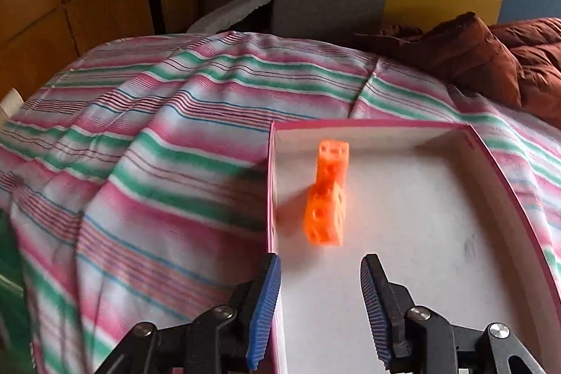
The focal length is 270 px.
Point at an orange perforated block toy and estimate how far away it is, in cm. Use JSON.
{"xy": [328, 196], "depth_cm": 17.2}
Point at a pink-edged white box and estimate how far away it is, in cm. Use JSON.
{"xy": [410, 199], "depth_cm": 20.8}
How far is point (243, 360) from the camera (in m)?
0.062
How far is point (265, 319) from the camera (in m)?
0.083
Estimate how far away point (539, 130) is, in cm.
31.2
